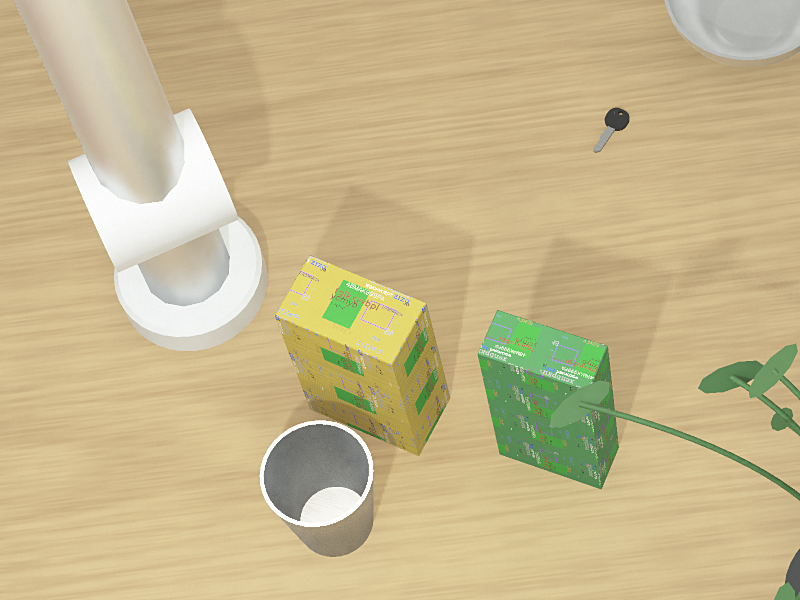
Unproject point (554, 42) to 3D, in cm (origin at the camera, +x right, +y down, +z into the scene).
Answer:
(13.2, -22.0, 208.8)

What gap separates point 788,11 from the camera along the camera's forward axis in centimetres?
206.7

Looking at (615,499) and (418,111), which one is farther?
(418,111)

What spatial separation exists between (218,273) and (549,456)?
0.309 metres

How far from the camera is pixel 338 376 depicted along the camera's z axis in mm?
1857

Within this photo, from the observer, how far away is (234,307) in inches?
77.60

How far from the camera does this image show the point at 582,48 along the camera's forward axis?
208.2 centimetres

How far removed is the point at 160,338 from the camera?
6.502 ft

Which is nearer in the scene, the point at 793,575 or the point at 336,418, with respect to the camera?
the point at 793,575

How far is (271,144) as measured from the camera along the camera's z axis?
6.814 feet

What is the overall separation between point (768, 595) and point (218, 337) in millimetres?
487

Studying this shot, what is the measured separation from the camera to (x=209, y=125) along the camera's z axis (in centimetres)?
209.3

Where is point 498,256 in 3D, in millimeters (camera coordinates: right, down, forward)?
(81, -36, 2002)

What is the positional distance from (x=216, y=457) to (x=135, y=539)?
3.61 inches

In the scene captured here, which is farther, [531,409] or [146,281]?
[146,281]

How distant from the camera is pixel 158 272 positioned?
75.92 inches

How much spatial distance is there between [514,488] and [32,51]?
0.603 meters
